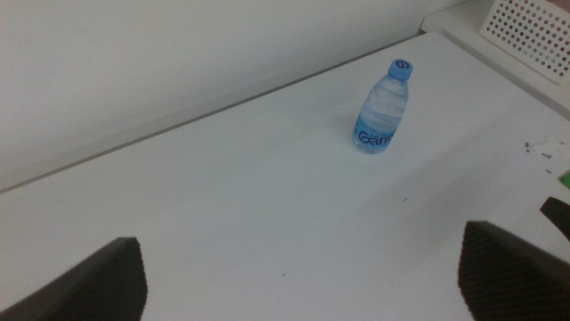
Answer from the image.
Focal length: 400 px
Measured along its longest side, the bottle @ x=378, y=120 is about 6 in.
